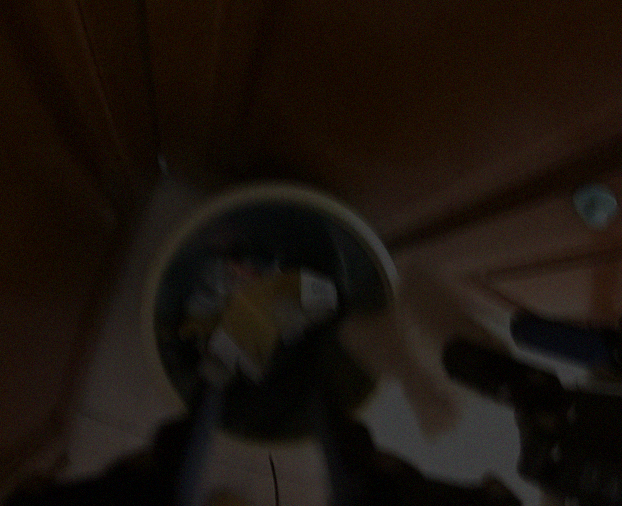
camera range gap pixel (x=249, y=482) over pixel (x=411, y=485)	41.6cm.
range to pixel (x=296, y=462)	51.4cm.
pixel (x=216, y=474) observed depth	47.0cm.
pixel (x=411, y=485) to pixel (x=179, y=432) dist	6.5cm.
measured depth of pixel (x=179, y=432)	9.2cm.
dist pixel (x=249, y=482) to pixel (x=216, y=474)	5.3cm.
